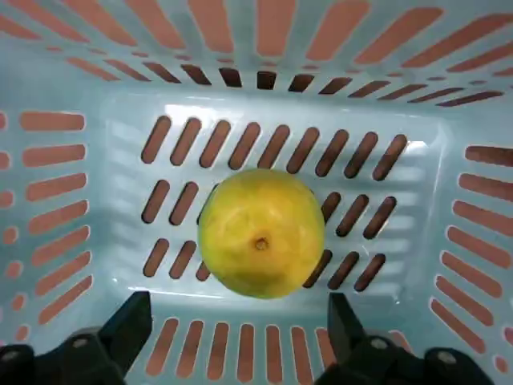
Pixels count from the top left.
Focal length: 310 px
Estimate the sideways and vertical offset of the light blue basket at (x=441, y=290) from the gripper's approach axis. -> right by 14.2 cm / down by 2.7 cm
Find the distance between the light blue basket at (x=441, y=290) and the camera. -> roughly 22.6 cm
